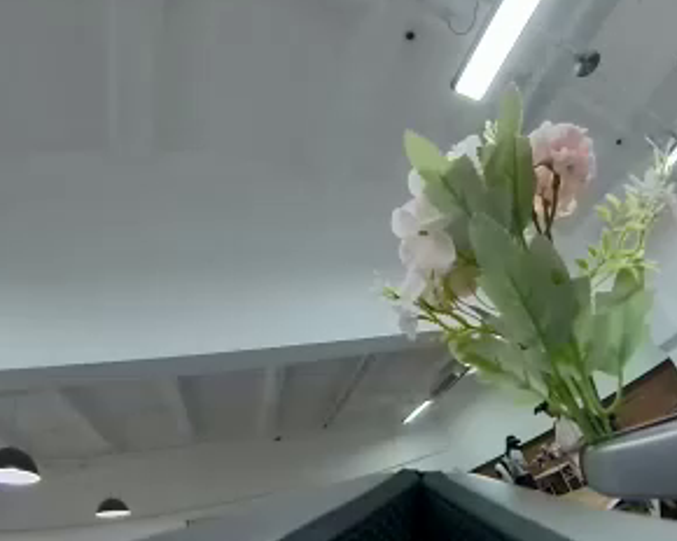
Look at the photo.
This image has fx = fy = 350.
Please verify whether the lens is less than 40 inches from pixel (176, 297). Nope
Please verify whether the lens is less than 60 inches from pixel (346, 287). Nope
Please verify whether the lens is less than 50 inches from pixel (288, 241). Nope
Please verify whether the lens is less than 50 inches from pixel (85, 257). Nope
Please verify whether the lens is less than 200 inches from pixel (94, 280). Yep
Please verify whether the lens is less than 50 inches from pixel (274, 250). Nope
